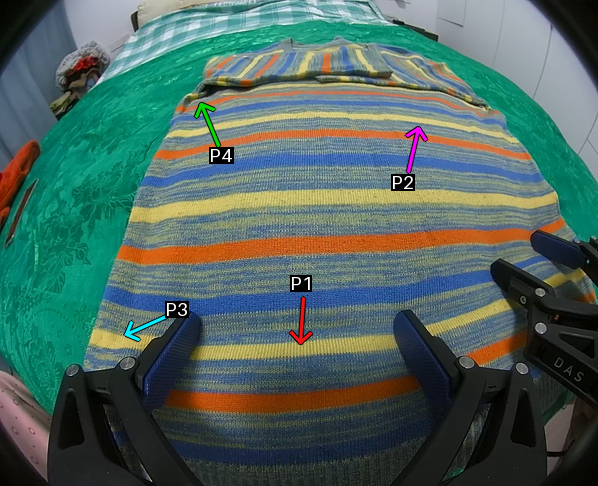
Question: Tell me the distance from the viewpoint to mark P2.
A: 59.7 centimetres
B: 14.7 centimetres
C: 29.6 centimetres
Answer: B: 14.7 centimetres

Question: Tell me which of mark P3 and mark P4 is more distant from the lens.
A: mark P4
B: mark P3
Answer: A: mark P4

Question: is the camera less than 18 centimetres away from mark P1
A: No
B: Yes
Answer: B: Yes

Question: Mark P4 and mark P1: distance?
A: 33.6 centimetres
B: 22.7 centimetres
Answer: B: 22.7 centimetres

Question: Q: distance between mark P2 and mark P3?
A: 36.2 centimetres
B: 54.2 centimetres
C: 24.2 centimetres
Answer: C: 24.2 centimetres

